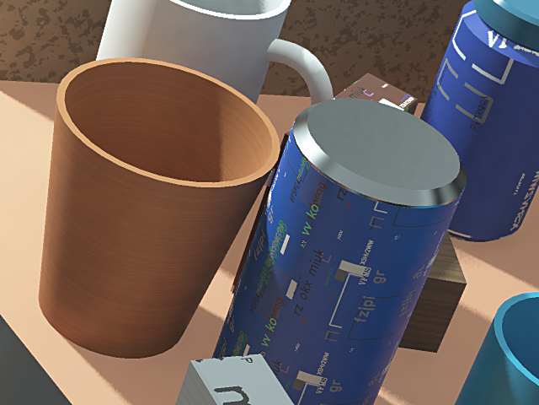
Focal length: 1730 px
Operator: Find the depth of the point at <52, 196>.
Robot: 65.4 cm.
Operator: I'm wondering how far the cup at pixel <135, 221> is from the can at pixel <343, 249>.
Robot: 7.8 cm.
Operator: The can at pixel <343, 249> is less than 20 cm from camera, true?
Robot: No.
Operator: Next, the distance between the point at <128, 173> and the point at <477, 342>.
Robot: 21.1 cm.
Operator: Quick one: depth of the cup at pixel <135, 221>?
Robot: 62.9 cm.
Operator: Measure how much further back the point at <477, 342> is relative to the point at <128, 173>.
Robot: 14.0 cm.
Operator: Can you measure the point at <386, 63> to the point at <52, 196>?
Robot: 29.3 cm.
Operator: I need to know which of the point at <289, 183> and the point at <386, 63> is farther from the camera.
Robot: The point at <386, 63>.
